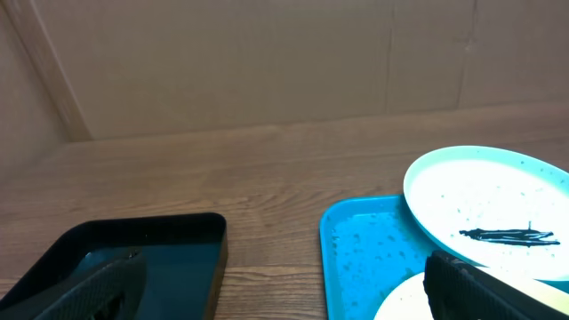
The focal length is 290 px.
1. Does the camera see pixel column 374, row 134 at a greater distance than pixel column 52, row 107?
no
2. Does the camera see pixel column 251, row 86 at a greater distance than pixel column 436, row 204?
yes
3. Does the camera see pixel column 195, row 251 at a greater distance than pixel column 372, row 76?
no
